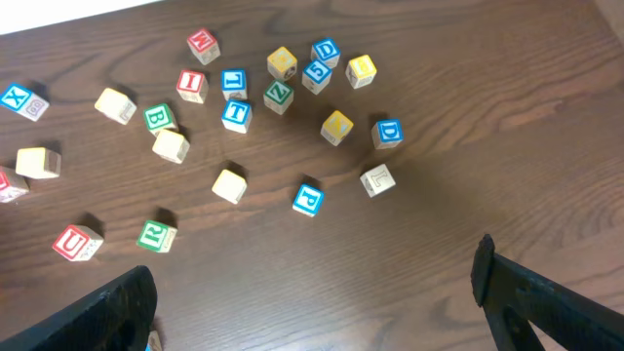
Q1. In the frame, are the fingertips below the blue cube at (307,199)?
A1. Yes.

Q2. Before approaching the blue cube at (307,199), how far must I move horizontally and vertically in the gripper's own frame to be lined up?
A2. Move the gripper 0.4 cm left and 11.8 cm down.

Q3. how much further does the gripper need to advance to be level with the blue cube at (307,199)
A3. 26.8 cm from the fingertips.

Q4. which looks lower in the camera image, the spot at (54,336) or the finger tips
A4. In the camera image, the spot at (54,336) appears lower than the finger tips.

